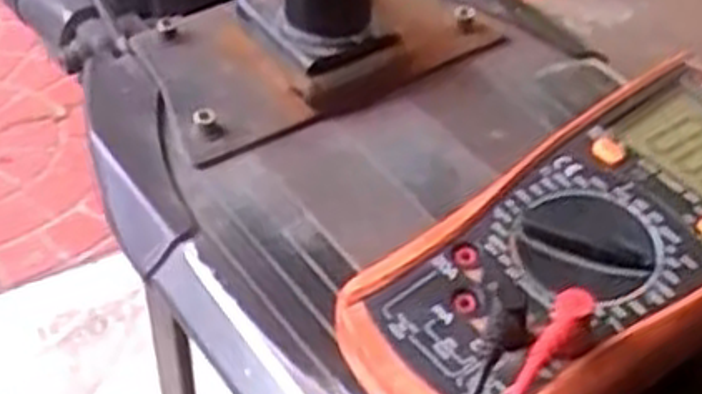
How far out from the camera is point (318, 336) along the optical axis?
394 millimetres

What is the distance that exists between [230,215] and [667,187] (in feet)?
0.529

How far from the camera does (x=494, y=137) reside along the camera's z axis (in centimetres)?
48.0

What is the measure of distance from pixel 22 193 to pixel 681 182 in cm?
83.0

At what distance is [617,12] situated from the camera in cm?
67.9

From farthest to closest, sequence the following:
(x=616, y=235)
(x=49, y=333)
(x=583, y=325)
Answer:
1. (x=49, y=333)
2. (x=616, y=235)
3. (x=583, y=325)

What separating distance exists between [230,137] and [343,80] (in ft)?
0.176

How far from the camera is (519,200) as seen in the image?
387mm

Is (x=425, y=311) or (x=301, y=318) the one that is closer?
(x=425, y=311)

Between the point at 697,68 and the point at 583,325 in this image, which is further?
the point at 697,68

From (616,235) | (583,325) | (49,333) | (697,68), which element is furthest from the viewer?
(49,333)

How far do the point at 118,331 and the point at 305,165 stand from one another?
0.537 metres

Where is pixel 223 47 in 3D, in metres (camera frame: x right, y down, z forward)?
(-0.055, -0.065, 0.491)

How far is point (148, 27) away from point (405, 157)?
137mm

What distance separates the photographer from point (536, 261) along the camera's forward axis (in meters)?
0.370

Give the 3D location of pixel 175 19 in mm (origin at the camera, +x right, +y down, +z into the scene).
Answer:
(-80, -81, 514)

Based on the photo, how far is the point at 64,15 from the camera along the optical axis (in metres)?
0.516

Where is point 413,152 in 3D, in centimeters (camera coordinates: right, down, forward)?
(2.5, -1.8, 46.4)

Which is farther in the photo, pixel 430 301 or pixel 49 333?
pixel 49 333

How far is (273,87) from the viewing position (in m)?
0.483

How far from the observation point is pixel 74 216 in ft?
3.475

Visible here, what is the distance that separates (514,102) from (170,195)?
15.9cm

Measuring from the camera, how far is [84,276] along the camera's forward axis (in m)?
0.991
